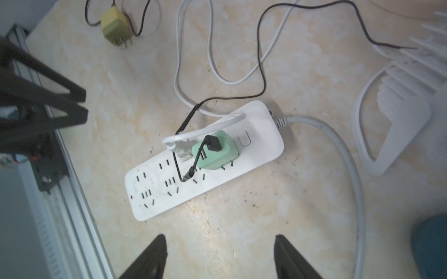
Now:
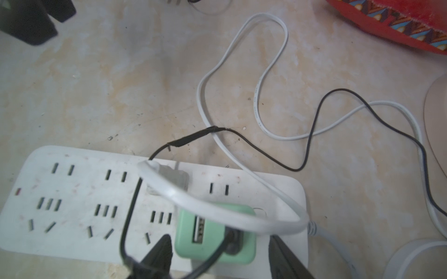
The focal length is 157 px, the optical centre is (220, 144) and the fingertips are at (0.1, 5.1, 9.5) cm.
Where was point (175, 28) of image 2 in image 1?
[141, 61]
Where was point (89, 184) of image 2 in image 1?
[155, 175]
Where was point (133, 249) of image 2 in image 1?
[191, 189]
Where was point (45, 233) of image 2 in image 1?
[153, 205]
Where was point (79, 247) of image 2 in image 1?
[169, 202]
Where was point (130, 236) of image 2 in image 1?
[186, 185]
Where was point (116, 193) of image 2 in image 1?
[169, 171]
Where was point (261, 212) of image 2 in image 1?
[244, 131]
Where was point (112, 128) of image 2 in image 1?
[148, 146]
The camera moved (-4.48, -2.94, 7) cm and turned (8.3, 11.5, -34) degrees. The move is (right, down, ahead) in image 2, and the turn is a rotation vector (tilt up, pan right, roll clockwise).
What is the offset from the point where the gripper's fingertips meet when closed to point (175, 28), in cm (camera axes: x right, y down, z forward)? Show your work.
Match in image 1: (141, 61)
Lens distortion: small, but non-square pixels can throw off triangulation
Depth by eye ≈ 20.7 cm
Right of the camera ≈ -6.0 cm
Down from the camera ≈ -14.3 cm
Offset = (right, down, depth) - fingertips = (-6.0, -14.3, 20.7) - (0.1, 5.1, 9.5) = (-6.1, -19.4, 11.2) cm
Between the fingers? no
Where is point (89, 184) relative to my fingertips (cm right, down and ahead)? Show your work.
Match in image 1: (155, 175)
Lens distortion: small
Corrected for the turn = (155, 175) rotated by (-8.3, -11.5, 34) degrees = (99, 145)
Parallax in y = 145 - 184 = -39 px
Pixels from centre = 145 - 144 = 1 px
Depth = (focal length * move down - pixels from centre * move ahead) / parallax = (157 * (-2.94) - 1 * 7) / (-39) = (-461.58 - 7) / (-39) = -468.58 / (-39) = 12.0 cm
Right of the camera ≈ -10.1 cm
Down from the camera ≈ 2.9 cm
Offset = (right, down, depth) - fingertips = (-10.1, 2.9, 12.0) - (0.1, 5.1, 9.5) = (-10.2, -2.2, 2.5) cm
Between the fingers? no
